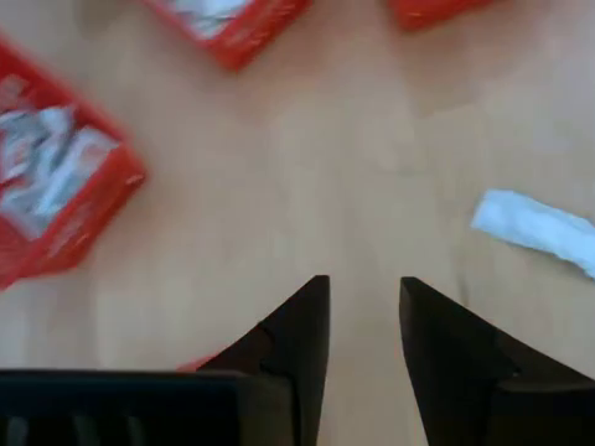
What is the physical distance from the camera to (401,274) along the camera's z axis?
0.263m

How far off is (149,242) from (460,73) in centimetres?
24.9

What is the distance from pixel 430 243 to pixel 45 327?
27.1 cm

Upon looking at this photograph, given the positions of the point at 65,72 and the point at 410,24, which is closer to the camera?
the point at 410,24

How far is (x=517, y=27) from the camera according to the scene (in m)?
0.277

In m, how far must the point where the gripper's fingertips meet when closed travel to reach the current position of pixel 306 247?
0.166

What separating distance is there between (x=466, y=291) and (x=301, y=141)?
15.1cm

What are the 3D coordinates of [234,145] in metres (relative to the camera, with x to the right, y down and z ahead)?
(-0.044, -0.055, 0.291)

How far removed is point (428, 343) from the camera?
0.249 feet

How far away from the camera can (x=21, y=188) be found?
285 millimetres

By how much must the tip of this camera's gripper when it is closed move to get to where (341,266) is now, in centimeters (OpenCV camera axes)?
(1.4, 1.0, 16.1)

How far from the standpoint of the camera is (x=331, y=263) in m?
0.271

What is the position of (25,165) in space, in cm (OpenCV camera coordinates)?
(-18.9, -4.0, 28.8)

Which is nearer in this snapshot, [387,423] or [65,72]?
[387,423]

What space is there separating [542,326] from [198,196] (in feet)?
0.802

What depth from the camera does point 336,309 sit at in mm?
263

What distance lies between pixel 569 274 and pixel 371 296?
128 millimetres

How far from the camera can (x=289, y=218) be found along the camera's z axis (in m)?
0.278

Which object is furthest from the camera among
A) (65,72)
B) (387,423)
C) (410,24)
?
(65,72)

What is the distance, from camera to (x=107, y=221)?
0.289 m

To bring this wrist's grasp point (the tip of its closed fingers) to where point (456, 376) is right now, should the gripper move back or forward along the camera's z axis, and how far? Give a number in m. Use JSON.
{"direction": "back", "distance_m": 0.044}

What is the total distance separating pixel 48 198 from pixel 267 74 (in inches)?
6.54

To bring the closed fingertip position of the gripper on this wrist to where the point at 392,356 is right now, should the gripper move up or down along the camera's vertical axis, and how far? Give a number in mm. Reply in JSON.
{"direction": "down", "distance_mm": 65}

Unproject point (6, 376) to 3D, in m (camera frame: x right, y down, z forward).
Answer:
(-0.026, 0.014, 0.037)

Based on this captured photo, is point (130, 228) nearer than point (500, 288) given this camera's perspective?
No

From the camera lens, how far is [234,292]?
0.902 feet

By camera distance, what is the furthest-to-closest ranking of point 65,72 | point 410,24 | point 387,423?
point 65,72 → point 410,24 → point 387,423
